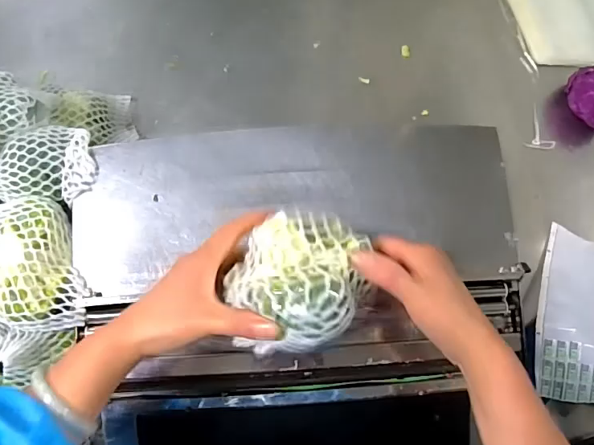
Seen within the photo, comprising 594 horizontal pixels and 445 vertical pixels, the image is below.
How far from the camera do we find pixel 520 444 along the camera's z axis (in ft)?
1.061

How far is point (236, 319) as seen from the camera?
339 mm

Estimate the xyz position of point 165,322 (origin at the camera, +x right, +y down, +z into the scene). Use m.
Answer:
(-0.096, 0.071, 0.345)

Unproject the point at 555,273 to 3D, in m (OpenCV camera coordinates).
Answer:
(0.391, 0.059, 0.672)

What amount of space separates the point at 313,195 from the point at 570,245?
0.453 metres

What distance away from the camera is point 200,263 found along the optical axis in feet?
1.230

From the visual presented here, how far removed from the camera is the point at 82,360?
1.120ft

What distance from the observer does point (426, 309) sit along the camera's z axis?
1.125 ft

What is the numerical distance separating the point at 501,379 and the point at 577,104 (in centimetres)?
58.5

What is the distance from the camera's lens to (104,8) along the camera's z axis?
0.731 m

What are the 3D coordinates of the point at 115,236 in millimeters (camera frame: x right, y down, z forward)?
(-190, 11, 499)

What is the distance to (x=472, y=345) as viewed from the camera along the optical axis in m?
0.341

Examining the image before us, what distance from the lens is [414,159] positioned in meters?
0.541

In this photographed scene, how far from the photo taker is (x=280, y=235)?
0.382 m
